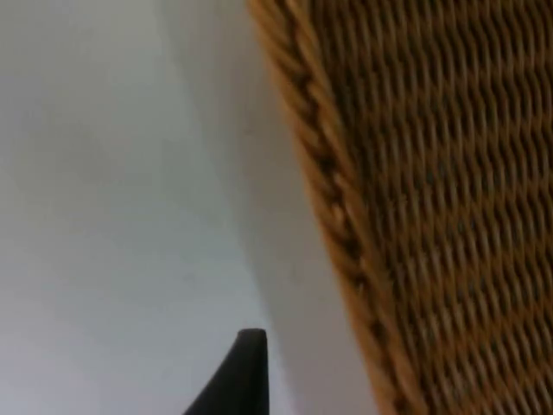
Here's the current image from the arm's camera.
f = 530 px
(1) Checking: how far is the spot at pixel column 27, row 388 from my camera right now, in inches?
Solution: 7.5
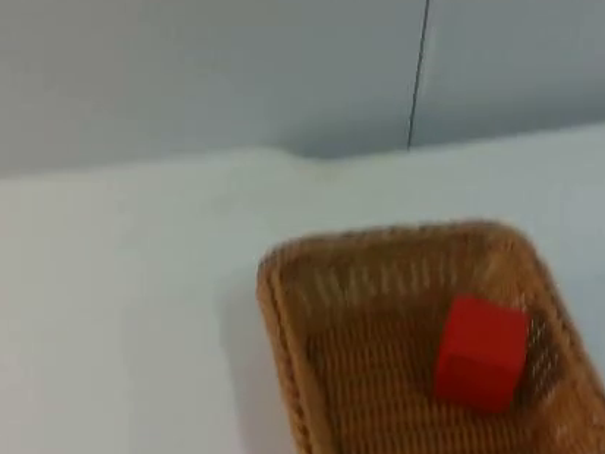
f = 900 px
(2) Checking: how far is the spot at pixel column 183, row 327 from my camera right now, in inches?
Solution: 24.5
